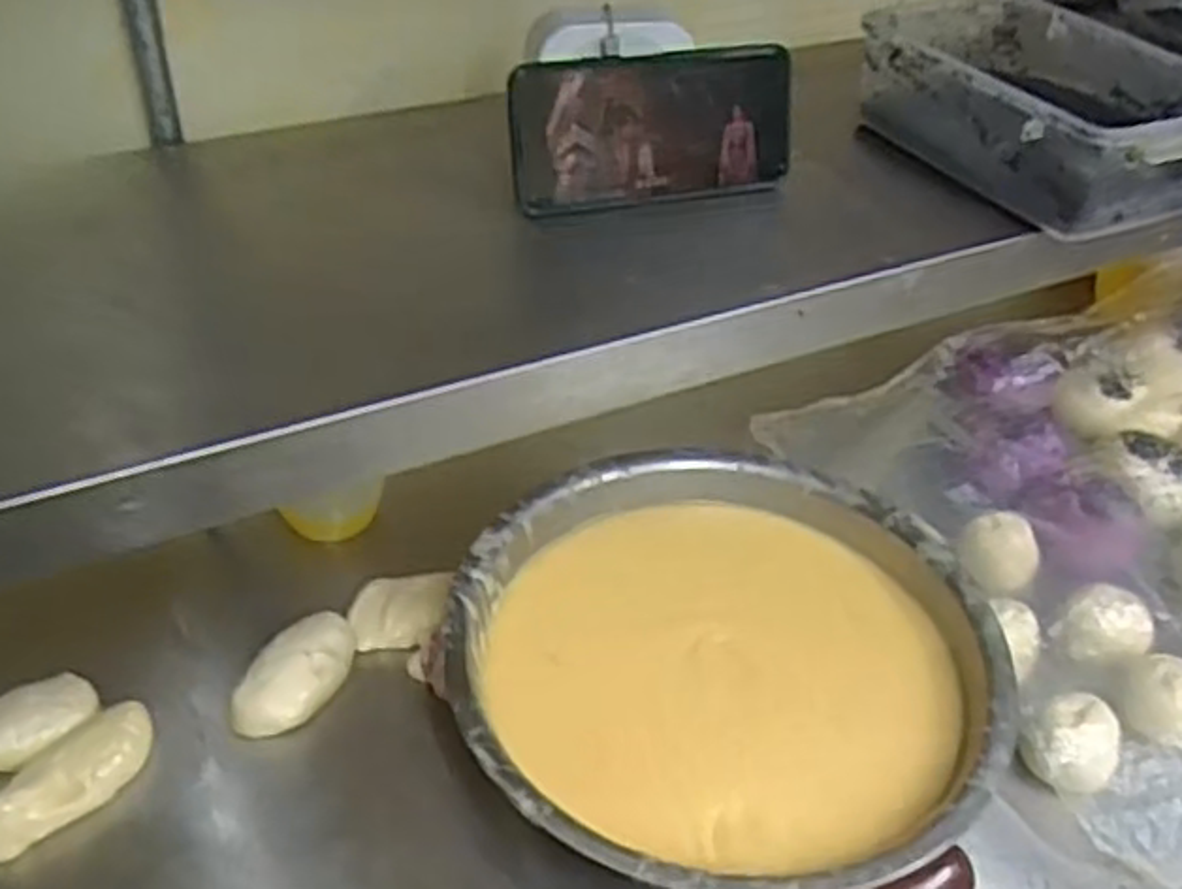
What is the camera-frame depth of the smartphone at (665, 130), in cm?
61.9
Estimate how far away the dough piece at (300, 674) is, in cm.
70.6
